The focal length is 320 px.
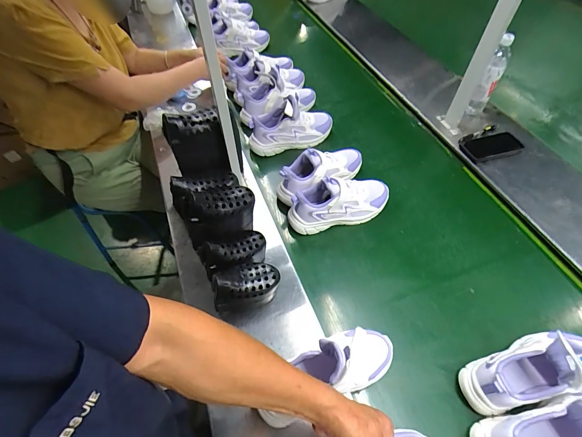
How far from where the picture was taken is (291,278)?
673 mm

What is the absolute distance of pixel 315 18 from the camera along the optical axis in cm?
149.8

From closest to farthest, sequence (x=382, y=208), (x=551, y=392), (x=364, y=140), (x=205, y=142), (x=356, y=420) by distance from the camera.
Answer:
(x=356, y=420) → (x=551, y=392) → (x=205, y=142) → (x=382, y=208) → (x=364, y=140)

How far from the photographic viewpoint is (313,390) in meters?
0.369

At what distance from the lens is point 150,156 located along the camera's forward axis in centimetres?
105.5

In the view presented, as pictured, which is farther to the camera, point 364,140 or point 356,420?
point 364,140

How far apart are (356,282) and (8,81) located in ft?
3.326

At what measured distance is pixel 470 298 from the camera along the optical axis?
2.171 ft

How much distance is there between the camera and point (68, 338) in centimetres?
21.4

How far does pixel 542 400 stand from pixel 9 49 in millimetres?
1273

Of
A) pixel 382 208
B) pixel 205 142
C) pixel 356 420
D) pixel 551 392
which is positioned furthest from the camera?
pixel 382 208

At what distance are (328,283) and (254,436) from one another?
12.37 inches

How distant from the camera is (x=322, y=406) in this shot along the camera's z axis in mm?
367

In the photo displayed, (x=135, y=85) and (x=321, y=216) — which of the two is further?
(x=135, y=85)

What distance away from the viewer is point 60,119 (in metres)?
0.874

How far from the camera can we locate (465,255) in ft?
2.376

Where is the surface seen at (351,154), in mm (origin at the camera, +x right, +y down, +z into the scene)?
(162, -171, 843)

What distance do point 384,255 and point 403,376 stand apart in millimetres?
249

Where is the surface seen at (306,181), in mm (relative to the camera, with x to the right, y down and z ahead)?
(38, -91, 770)

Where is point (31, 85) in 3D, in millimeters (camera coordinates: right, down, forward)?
(-667, -341, 811)

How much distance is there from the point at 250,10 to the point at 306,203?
3.550 feet

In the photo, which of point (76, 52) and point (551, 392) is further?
point (76, 52)

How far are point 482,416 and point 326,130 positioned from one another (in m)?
0.767
